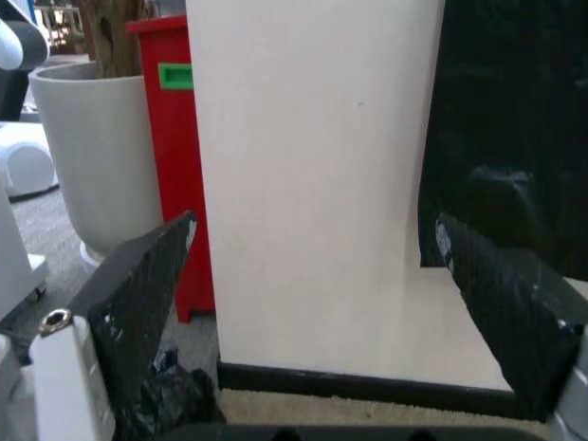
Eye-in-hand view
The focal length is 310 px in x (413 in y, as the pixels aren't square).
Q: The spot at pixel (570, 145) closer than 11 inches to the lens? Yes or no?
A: no
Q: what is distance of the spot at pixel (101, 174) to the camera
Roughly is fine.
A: 30 inches
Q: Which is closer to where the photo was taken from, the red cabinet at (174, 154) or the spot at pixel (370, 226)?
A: the spot at pixel (370, 226)
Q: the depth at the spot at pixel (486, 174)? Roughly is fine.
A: 18 inches
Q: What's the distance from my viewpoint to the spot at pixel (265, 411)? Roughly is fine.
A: 27 inches
